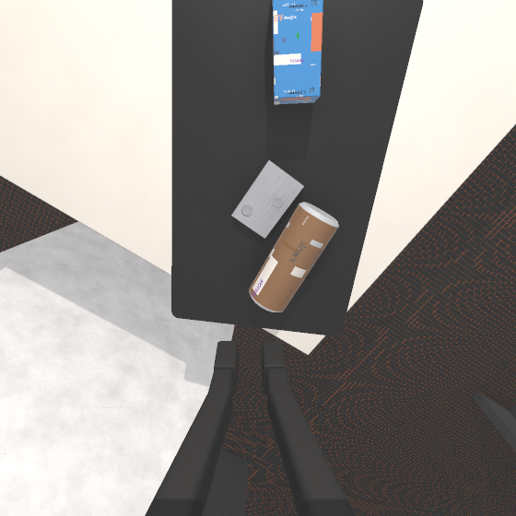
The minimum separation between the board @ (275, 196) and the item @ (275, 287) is 0.9 cm.
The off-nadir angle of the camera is 21 deg.
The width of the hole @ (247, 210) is 1.5 cm.
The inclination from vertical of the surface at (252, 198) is 89 deg.
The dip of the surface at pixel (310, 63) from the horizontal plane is 0 deg.
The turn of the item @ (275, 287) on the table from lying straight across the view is 62 deg.
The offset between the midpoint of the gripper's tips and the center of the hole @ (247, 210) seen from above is 2.3 cm.
